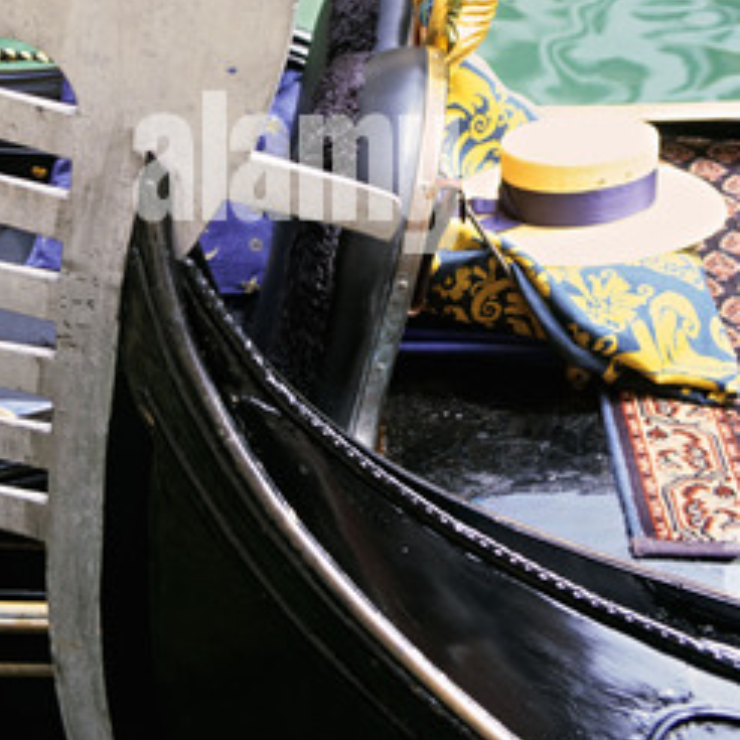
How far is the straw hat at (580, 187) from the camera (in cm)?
474.2
